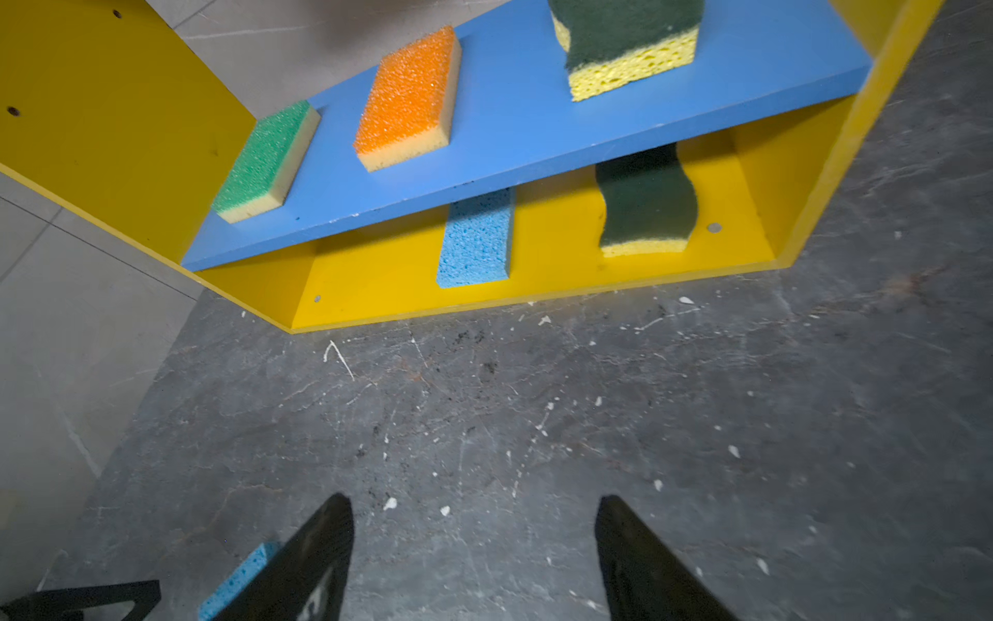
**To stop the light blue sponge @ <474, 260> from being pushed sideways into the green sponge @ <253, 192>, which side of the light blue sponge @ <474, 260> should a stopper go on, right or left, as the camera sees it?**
left

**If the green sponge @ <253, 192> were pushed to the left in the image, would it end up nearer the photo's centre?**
no

